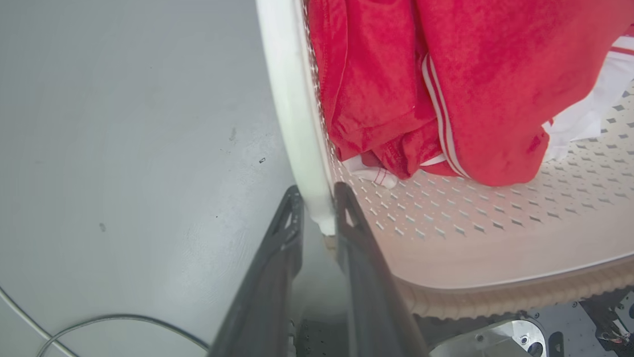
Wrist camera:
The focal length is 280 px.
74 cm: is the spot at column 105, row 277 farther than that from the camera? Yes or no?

No

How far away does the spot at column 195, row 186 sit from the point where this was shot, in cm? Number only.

43.9

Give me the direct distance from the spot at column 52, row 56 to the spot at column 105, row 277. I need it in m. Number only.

0.349

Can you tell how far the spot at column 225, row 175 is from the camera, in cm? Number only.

43.7

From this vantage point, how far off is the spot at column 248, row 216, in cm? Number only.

45.1

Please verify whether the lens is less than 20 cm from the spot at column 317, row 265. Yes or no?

No

